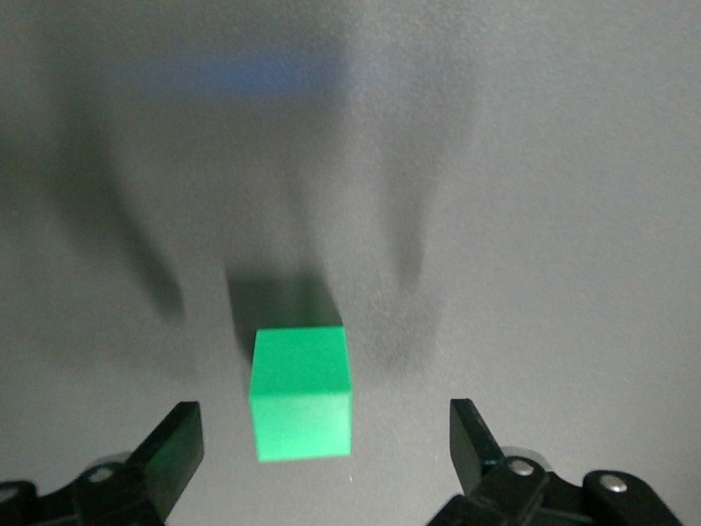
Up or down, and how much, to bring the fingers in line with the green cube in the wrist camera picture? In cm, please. up by 2.3 cm
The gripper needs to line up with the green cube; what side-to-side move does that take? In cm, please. left by 0.7 cm
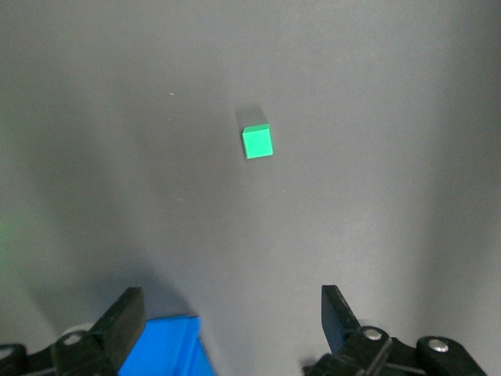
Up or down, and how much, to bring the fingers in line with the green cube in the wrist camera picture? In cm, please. up by 11.4 cm
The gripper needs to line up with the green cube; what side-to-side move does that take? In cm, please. right by 1.4 cm
